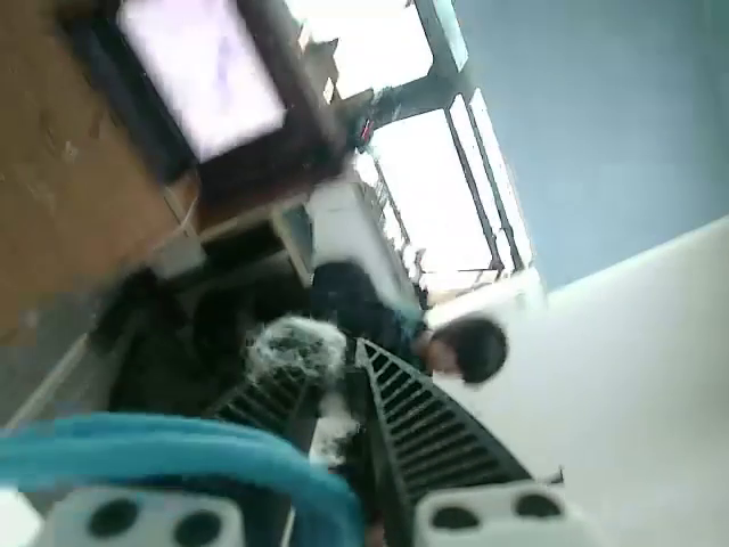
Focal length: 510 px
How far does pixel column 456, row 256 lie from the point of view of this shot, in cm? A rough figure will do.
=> 203 centimetres
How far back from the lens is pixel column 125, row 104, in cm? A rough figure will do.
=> 103 centimetres
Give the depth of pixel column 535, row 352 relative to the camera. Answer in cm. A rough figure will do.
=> 201 centimetres
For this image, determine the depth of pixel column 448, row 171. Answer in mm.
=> 1894 millimetres
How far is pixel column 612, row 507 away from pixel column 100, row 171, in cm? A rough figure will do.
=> 234 centimetres
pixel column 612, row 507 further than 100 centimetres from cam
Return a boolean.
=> True
